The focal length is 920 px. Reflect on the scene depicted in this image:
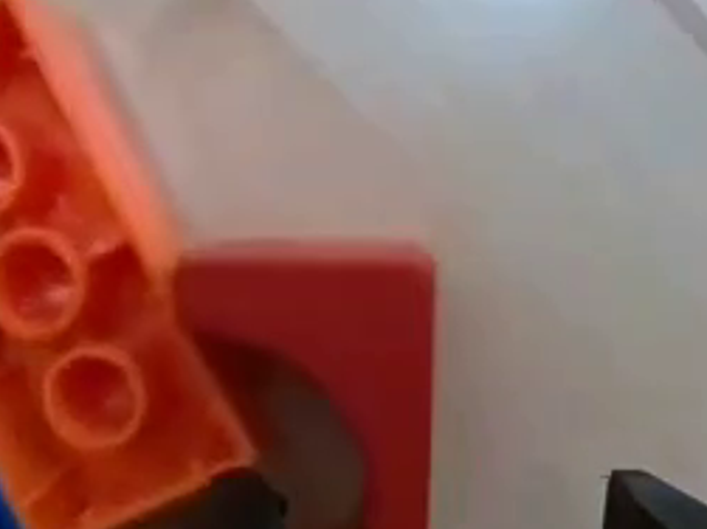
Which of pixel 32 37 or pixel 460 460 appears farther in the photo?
pixel 460 460

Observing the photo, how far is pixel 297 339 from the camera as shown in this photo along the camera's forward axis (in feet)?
0.344

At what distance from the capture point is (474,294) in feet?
0.437

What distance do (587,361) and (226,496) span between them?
0.063 meters

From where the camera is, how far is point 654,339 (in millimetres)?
133

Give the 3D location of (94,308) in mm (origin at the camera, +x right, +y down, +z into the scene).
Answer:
(-32, 5, 111)

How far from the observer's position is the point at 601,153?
0.428ft

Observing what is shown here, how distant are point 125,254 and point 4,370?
2.2 cm

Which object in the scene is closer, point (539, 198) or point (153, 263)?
point (153, 263)

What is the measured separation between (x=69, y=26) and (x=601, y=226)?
0.079 metres

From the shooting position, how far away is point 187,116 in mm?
133

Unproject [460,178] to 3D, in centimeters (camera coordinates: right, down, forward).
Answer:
(1.5, -1.2, 13.2)

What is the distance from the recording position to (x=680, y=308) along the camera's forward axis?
13.2 cm

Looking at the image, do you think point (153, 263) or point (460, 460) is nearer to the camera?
point (153, 263)

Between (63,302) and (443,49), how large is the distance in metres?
0.062

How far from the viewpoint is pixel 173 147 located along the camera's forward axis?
133mm

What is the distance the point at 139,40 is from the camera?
13.2cm

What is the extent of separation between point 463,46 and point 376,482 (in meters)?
0.062

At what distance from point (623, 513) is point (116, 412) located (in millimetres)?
61

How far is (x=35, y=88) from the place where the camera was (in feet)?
0.380

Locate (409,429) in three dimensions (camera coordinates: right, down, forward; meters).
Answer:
(0.007, 0.019, 0.106)
